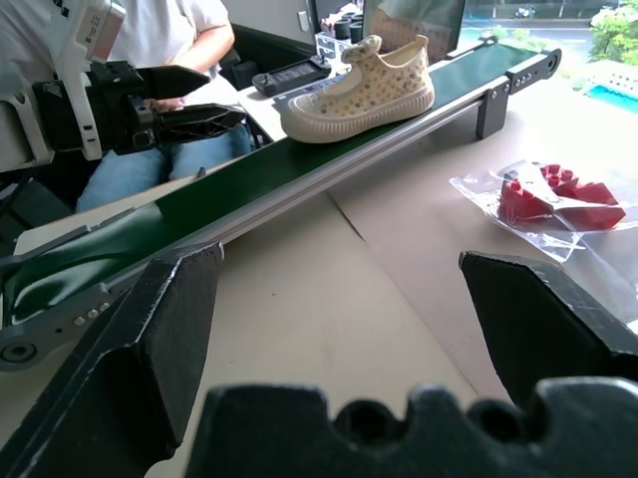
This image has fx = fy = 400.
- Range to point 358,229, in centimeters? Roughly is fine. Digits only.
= 39
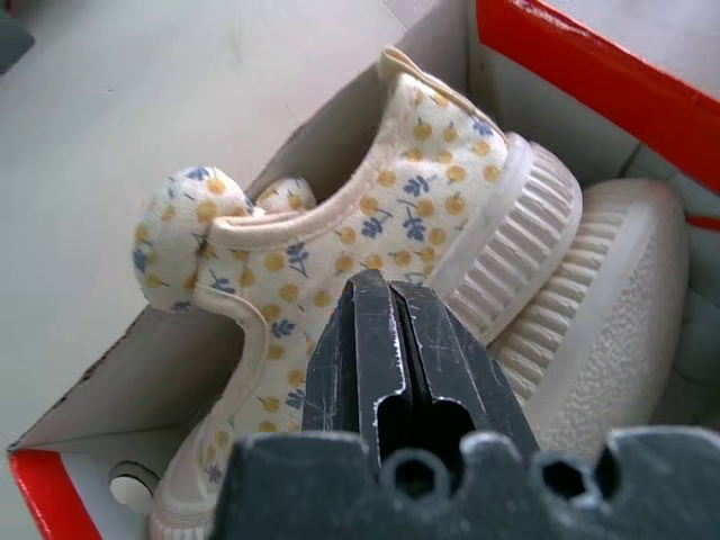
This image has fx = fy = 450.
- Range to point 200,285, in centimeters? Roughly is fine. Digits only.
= 12
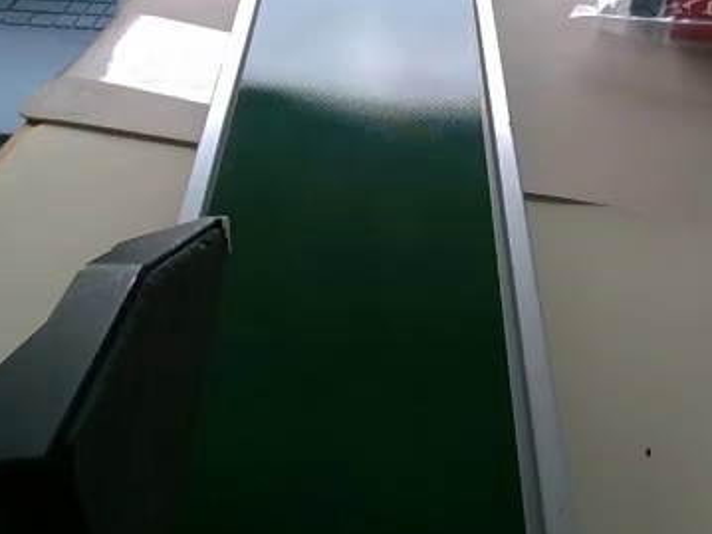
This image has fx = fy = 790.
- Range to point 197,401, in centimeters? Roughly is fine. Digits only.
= 9
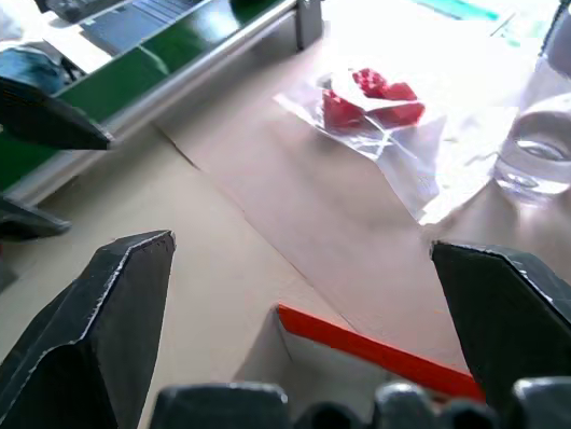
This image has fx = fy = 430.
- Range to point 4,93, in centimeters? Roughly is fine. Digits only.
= 19
